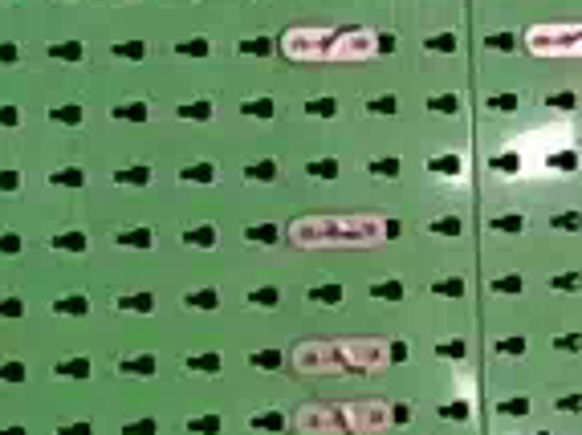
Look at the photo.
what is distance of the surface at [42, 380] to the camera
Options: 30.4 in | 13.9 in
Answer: 30.4 in
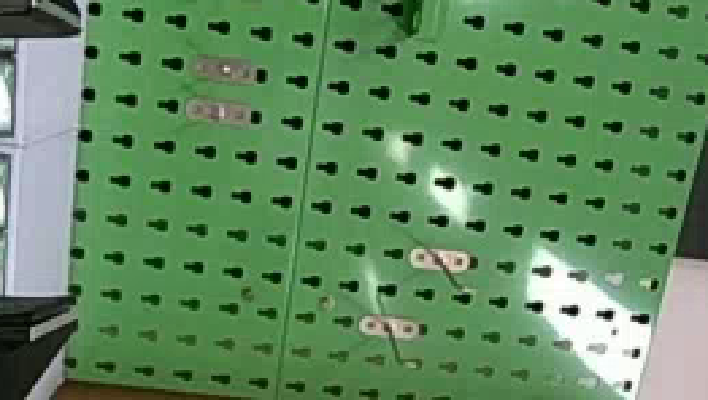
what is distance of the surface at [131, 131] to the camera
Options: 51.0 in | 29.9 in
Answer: 29.9 in
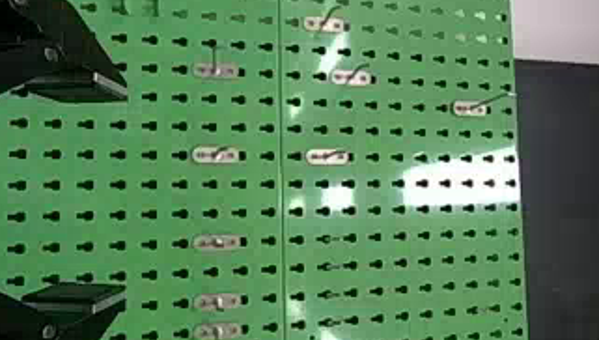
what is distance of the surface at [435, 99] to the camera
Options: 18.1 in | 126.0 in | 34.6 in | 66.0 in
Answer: 34.6 in
